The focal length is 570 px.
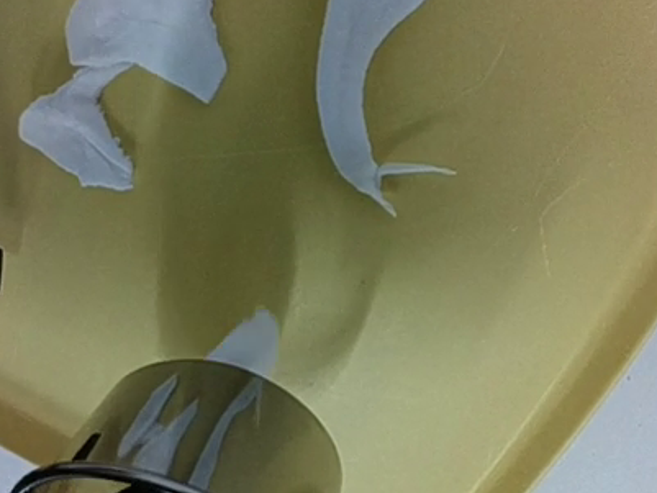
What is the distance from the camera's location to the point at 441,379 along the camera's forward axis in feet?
0.491

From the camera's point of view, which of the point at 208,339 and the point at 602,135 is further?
the point at 208,339

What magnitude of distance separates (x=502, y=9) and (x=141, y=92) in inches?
3.44

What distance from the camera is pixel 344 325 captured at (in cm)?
14.6

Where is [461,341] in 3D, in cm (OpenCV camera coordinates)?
(3.5, 2.5, 14.5)

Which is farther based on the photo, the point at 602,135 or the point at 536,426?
the point at 536,426

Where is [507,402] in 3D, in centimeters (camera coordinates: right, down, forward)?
(5.1, 4.4, 15.1)

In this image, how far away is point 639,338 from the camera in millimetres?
131

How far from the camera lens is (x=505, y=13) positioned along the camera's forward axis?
0.385 ft

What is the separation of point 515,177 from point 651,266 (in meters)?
0.046

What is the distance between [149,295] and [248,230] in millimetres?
34

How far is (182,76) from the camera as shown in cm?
12.6

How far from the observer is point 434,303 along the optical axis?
14.2 cm

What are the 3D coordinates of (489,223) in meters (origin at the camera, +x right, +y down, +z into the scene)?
(0.039, -0.006, 0.134)

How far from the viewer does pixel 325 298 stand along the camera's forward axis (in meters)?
0.144

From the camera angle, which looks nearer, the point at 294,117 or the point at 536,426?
the point at 294,117

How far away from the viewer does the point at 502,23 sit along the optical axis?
4.65 inches

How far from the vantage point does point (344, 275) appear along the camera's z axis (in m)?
0.142

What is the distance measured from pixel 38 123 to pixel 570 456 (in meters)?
0.180

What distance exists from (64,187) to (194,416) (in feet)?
0.266

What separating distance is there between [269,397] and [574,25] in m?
0.106
